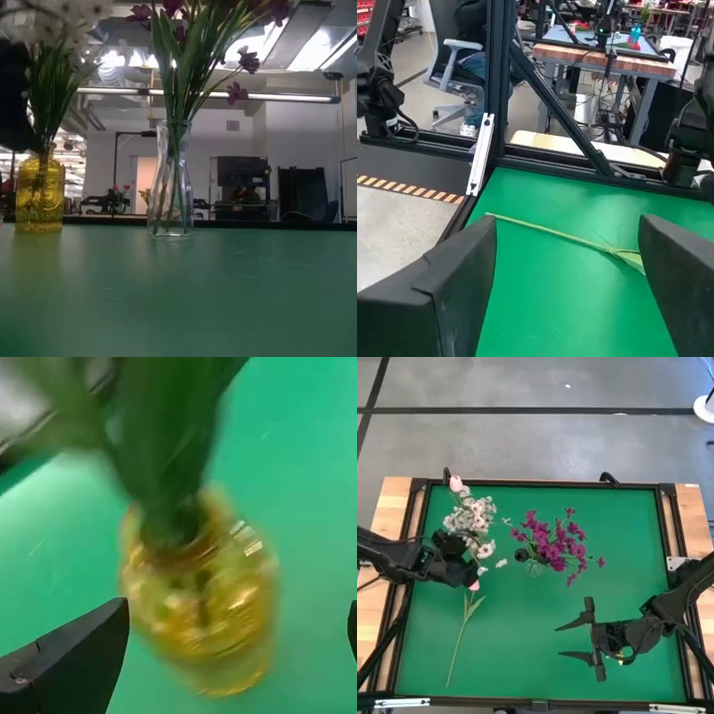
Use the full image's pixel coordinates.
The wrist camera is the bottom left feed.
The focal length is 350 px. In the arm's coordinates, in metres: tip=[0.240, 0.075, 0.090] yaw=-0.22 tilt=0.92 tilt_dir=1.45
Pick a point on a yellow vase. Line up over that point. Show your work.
Yellow vase: at (197, 601)
Where the gripper would land: (232, 647)
Offset right in the picture ≈ -0.011 m
Offset up in the picture ≈ 0.012 m
Picture right, in the arm's axes = (cos(yaw), sin(yaw)) = (cos(-0.22), sin(-0.22)) = (0.976, -0.218)
Picture up, in the arm's axes = (-sin(yaw), cos(yaw)) = (0.218, 0.976)
Move = offset right × picture right + offset up × picture up = -0.011 × (0.976, -0.218) + 0.012 × (0.218, 0.976) = (-0.008, 0.014) m
Target = tip + move = (0.240, 0.075) + (-0.008, 0.014) = (0.232, 0.089) m
Distance to move = √((-0.008)² + 0.014²) = 0.016 m
Lined up before the move (within 0.02 m)? 0.016 < 0.02, so yes
